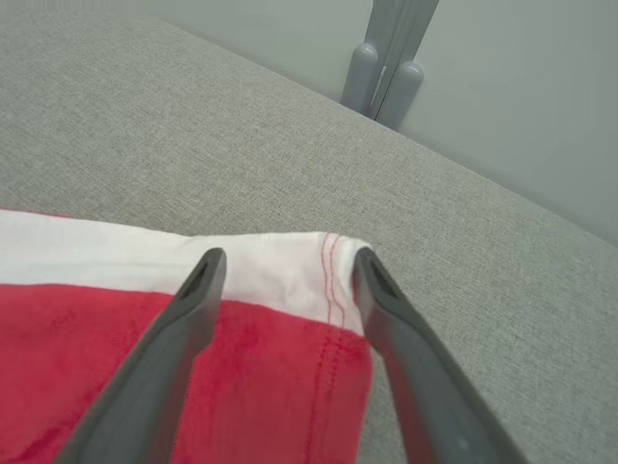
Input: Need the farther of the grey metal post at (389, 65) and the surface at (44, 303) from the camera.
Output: the grey metal post at (389, 65)
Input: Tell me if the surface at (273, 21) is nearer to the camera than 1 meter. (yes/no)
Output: yes
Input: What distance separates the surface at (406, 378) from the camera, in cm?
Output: roughly 7.0 centimeters
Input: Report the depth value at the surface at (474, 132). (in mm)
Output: roughly 488 millimeters
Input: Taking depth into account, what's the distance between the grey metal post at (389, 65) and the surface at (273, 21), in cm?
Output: roughly 20.2 centimeters
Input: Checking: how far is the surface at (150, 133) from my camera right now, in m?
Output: roughly 0.197 meters
